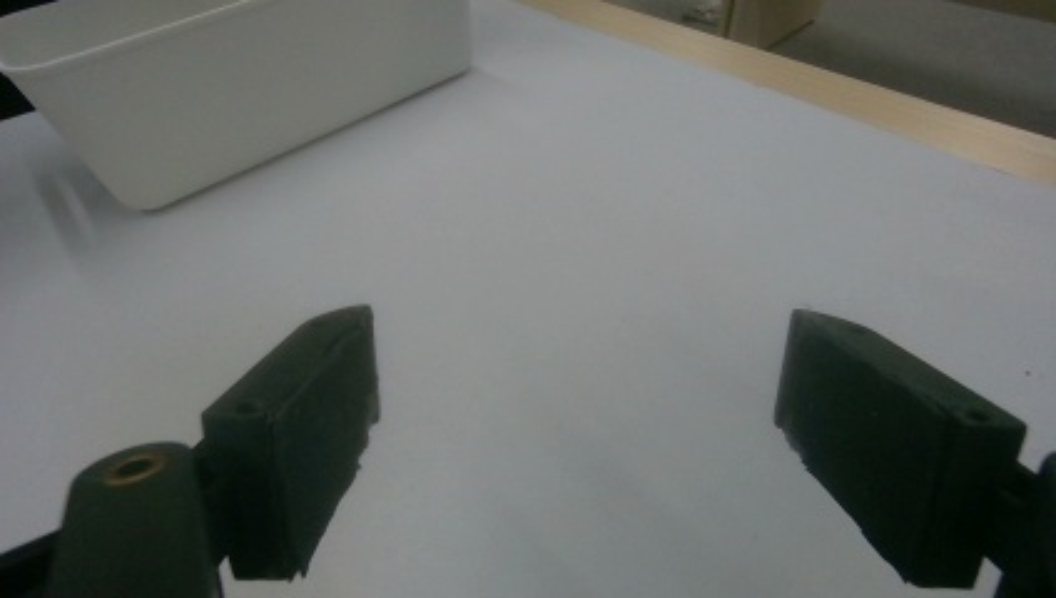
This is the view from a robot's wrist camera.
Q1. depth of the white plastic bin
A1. 294 mm

